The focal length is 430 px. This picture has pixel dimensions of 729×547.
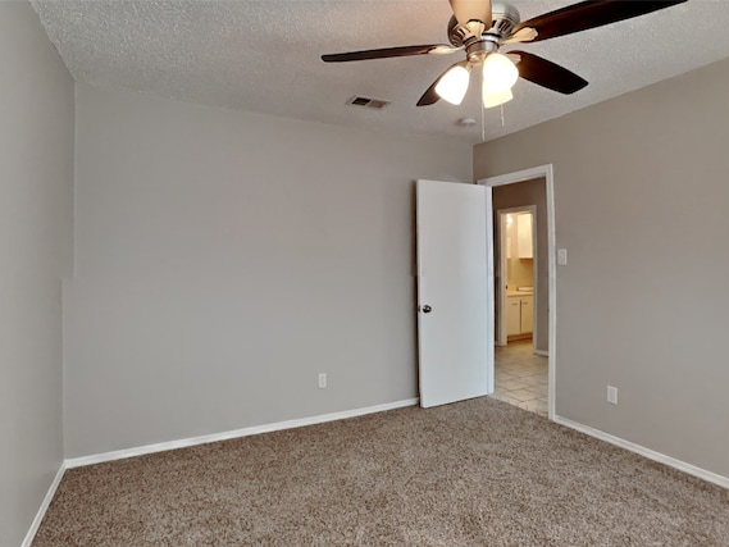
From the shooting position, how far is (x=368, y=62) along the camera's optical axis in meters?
2.47

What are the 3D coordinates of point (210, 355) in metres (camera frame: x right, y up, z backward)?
(-1.12, -0.60, -3.14)

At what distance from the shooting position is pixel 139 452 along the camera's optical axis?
2909mm

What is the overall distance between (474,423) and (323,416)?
48.2 inches

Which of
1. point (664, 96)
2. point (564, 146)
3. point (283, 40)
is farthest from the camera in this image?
point (564, 146)

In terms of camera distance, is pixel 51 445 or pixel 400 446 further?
pixel 400 446

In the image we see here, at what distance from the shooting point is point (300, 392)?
3456mm

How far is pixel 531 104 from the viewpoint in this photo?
3143 millimetres

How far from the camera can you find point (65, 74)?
8.32 feet

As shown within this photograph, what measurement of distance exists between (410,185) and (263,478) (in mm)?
2656

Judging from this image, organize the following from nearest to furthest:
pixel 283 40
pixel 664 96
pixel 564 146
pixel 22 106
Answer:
1. pixel 22 106
2. pixel 283 40
3. pixel 664 96
4. pixel 564 146

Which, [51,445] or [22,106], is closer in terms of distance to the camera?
[22,106]

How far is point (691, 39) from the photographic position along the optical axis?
2228mm

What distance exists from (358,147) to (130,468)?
2880 millimetres

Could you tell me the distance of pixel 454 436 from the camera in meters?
3.18

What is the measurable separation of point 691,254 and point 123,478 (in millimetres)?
3696

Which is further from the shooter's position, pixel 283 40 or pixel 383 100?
pixel 383 100

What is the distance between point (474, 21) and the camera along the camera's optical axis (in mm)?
1588

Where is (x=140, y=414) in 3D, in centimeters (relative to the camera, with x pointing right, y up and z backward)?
(-152, -96, -293)

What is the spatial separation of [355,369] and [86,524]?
207 cm

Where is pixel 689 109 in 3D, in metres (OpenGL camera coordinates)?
(1.98, 1.00, -2.61)

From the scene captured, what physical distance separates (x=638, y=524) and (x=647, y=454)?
0.92m

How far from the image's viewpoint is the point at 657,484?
2482 mm
